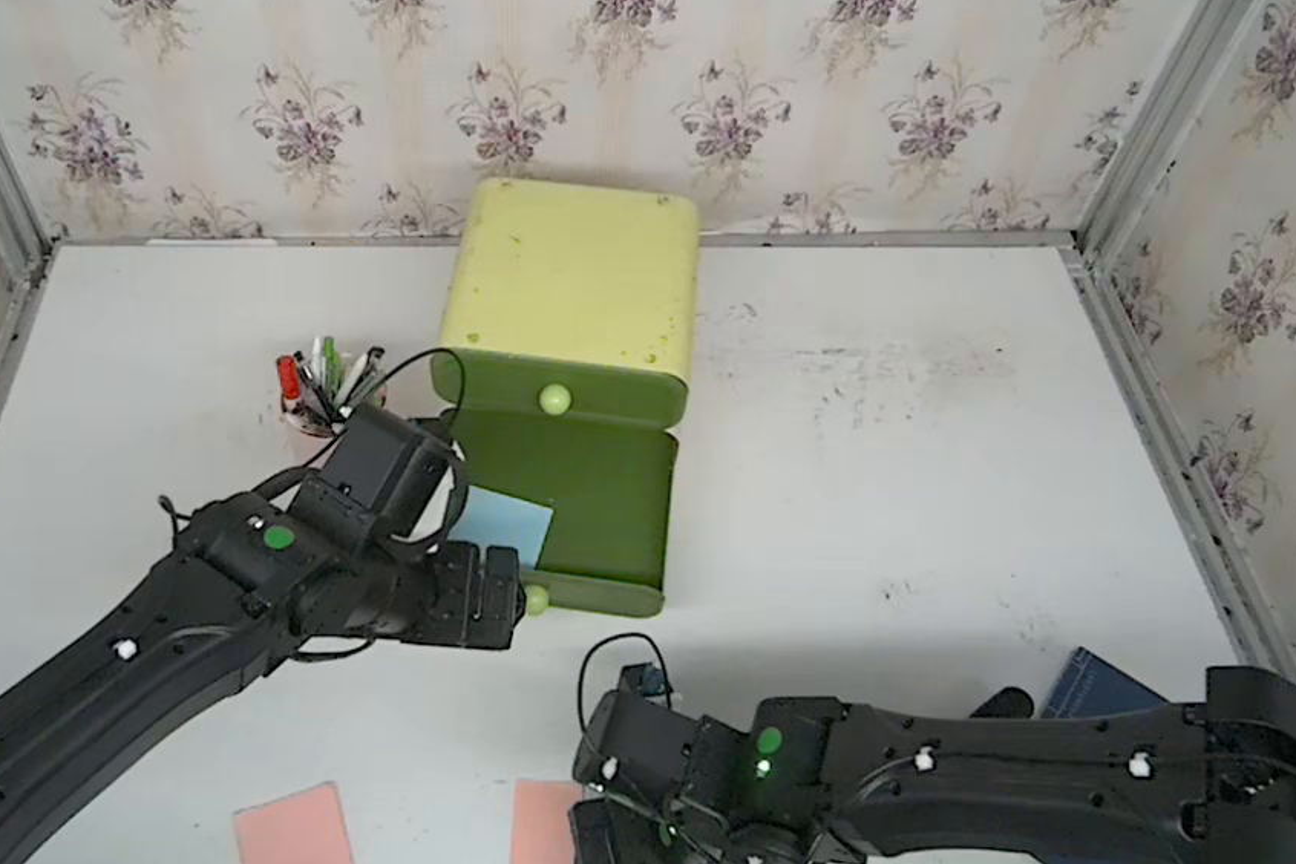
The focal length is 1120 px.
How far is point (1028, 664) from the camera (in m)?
0.934
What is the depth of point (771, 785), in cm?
58.7
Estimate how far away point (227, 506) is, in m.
0.580
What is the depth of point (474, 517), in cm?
92.5
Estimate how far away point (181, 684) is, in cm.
51.0
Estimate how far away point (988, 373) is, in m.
1.127
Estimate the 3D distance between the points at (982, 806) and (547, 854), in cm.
40.7
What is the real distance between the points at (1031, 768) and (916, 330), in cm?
71.3
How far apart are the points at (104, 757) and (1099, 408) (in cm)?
95.6
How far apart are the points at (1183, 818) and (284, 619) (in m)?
0.399
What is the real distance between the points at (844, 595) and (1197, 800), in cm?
52.5
